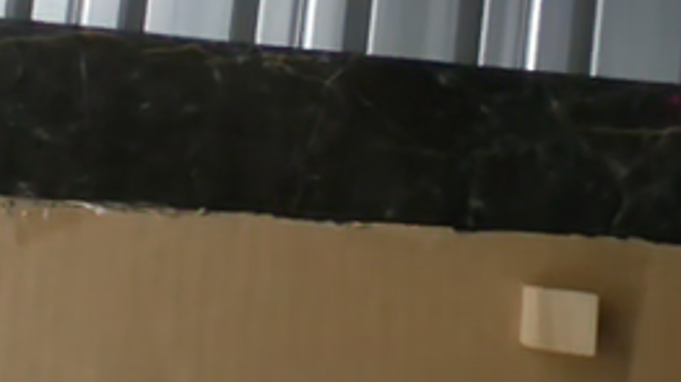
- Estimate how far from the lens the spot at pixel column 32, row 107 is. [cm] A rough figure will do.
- 40 cm
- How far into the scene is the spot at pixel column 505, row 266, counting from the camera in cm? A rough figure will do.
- 41 cm
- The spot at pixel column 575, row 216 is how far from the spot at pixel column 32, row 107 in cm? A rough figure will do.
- 19 cm
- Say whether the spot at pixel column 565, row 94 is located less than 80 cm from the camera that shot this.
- yes
